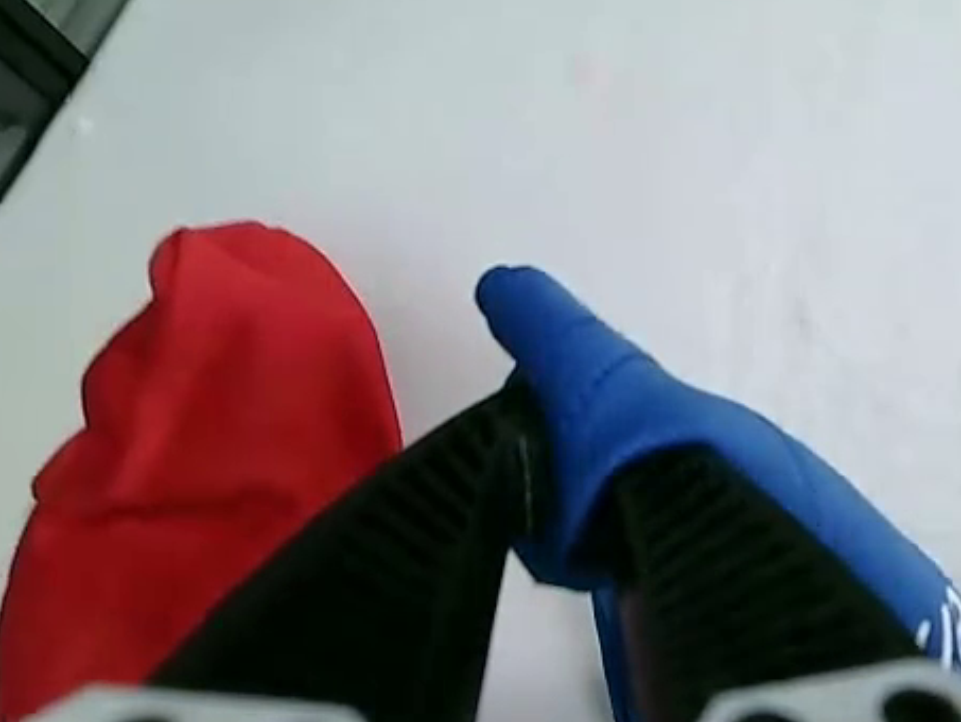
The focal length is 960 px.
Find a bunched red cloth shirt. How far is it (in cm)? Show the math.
Pixel: (191, 442)
Edge pixels: (5, 594), (347, 285)
Apparent size = sqrt((347 - 5)^2 + (594 - 285)^2) = 461 px
Actual size ≈ 16.9 cm
Distance = focal length * actual size / apparent size = 960 * 16.9 / 461 = 35.2 cm
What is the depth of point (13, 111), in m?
0.536
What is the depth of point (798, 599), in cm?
9.2
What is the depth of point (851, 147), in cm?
39.5
